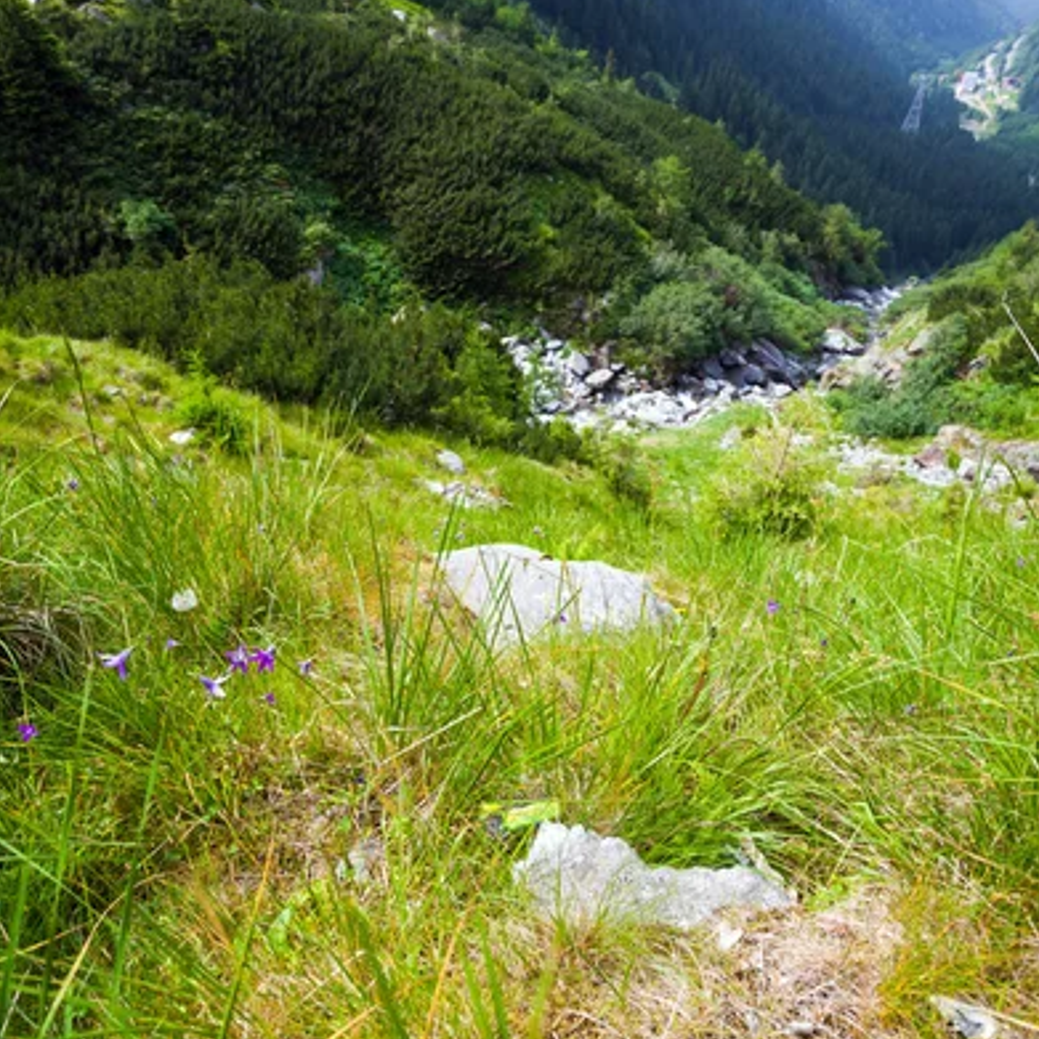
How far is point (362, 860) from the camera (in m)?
1.076
